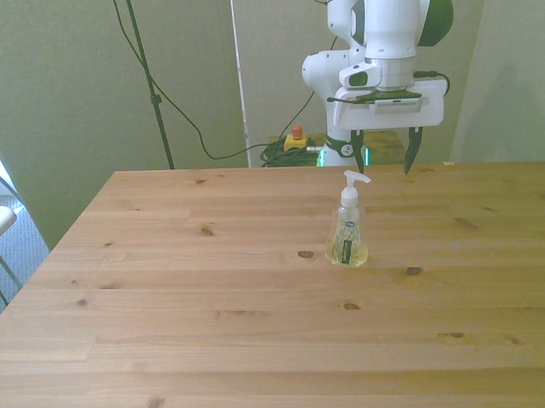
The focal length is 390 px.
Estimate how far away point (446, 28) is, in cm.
68.7
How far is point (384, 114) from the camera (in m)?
0.688
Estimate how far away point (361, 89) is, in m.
0.663
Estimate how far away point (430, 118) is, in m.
0.688
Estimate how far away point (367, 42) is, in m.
0.646
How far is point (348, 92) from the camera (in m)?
0.665
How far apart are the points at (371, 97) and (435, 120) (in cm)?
12.4
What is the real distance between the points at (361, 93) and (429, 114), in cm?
13.0
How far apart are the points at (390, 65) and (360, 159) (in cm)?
18.0
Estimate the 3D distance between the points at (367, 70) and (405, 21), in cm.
9.1
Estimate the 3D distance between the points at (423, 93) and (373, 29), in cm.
14.2
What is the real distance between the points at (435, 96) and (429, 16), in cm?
13.8
